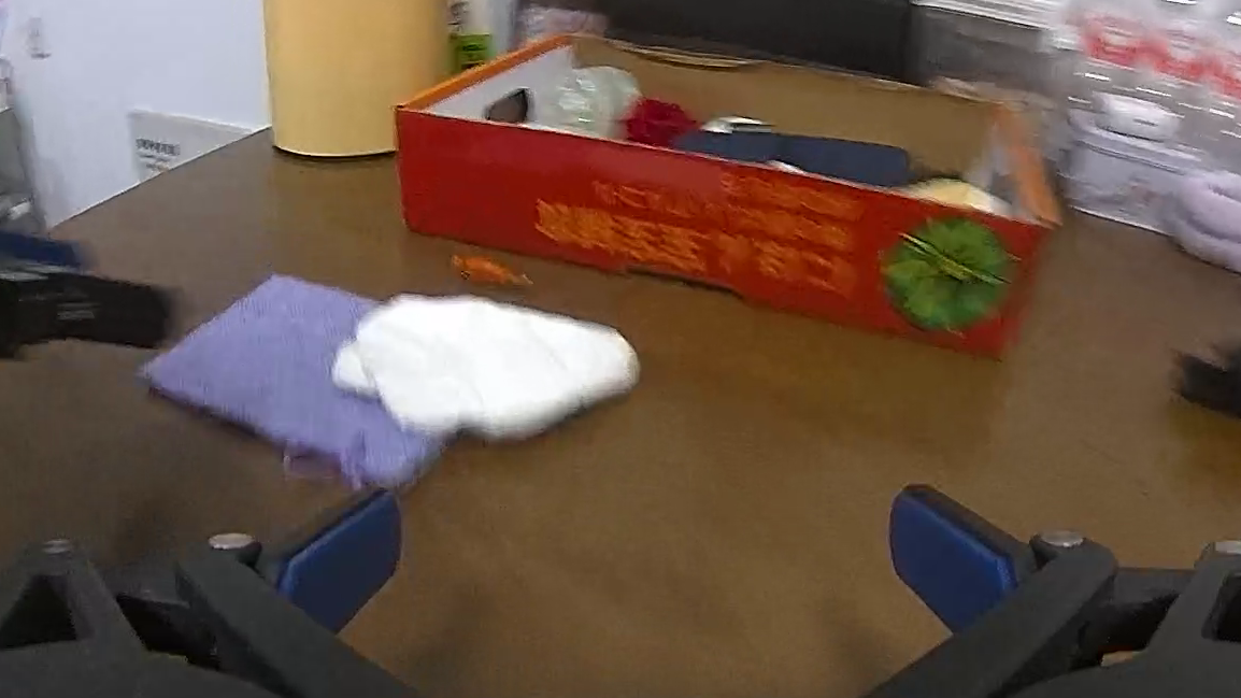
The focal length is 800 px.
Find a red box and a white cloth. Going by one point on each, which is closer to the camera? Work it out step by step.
Red box: pixel (886, 260), depth: about 33.8 cm
White cloth: pixel (486, 367), depth: about 28.7 cm
Compare the depths: 28.7 < 33.8
Closer to the camera: white cloth
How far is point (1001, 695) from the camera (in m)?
0.061
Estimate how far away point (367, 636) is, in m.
0.199
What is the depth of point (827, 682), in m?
0.197
